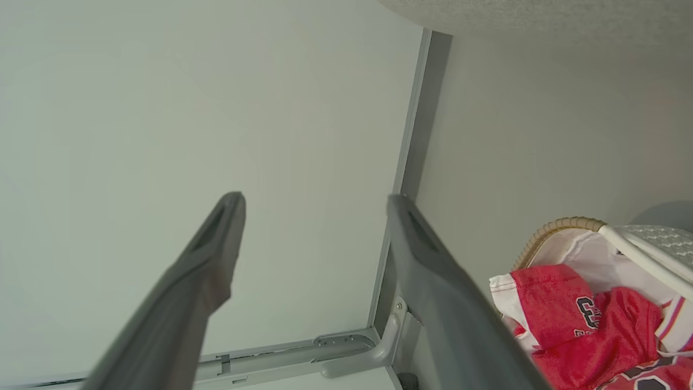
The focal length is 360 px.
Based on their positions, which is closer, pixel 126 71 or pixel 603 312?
pixel 603 312

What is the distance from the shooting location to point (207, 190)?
73.1cm

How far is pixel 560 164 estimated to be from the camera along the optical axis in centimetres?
55.7

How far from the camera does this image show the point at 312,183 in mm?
805

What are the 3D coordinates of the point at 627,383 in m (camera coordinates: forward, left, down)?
(0.326, -0.246, 0.166)

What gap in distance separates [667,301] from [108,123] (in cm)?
82.0

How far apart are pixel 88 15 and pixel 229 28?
0.744 ft

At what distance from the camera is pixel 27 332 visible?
0.739 metres

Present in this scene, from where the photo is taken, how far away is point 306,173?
0.787m

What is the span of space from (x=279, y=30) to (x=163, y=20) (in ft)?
0.649

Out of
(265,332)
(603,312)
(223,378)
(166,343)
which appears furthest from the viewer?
(265,332)

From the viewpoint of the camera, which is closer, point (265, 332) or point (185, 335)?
point (185, 335)

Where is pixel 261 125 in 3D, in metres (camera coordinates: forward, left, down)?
(0.707, 0.172, -0.141)

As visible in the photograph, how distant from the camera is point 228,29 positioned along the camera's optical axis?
609 millimetres

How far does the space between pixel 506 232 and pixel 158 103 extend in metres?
0.673

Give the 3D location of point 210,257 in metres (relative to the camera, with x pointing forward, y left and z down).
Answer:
(0.082, 0.033, 0.015)

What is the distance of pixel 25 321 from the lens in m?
0.723

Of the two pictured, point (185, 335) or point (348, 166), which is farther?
point (348, 166)

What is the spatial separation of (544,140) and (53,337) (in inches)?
44.20

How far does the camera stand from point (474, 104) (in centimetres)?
72.0

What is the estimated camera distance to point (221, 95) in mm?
655

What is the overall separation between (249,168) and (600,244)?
1.943 feet

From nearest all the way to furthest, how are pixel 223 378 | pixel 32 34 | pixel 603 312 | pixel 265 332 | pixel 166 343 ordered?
pixel 166 343 → pixel 603 312 → pixel 32 34 → pixel 223 378 → pixel 265 332
